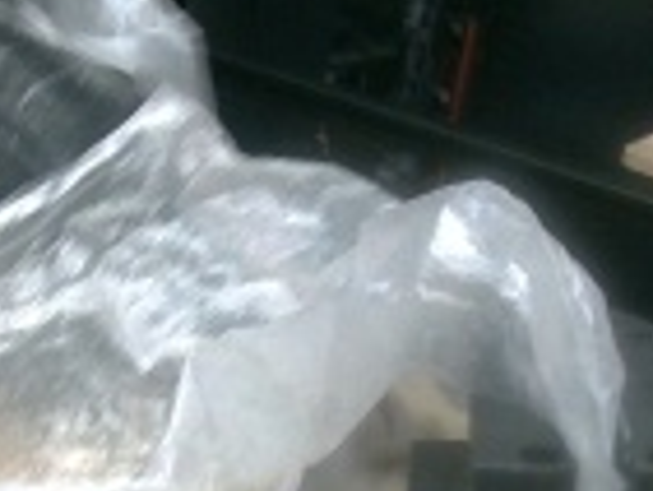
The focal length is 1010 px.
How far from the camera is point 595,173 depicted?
40.66 inches

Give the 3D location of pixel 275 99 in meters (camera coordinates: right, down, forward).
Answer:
(-0.054, -0.167, 1.223)

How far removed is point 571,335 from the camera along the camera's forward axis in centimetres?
9.2

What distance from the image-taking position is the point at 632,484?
75 mm

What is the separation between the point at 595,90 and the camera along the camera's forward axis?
1875 mm

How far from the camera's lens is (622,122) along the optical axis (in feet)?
6.05

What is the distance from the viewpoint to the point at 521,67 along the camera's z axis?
6.457 ft

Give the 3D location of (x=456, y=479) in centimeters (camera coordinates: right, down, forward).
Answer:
(1.1, 2.0, 8.5)

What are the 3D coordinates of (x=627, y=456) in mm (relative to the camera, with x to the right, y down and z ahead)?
(24, 17, 78)

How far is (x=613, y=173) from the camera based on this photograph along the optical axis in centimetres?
105.5

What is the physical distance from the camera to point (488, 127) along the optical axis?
203.5 cm

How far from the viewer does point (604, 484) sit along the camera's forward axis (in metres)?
0.08
